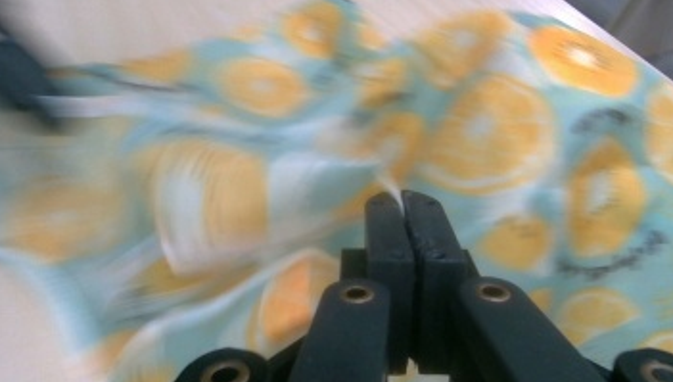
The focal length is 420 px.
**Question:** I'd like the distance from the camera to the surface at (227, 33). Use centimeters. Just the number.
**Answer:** 33

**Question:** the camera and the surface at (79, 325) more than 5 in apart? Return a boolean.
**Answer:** True

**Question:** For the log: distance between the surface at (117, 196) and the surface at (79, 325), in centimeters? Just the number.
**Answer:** 7

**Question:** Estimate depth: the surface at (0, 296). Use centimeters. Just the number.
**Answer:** 19

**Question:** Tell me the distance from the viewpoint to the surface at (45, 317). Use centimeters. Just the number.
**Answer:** 19

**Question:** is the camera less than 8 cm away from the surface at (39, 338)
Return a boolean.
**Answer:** False

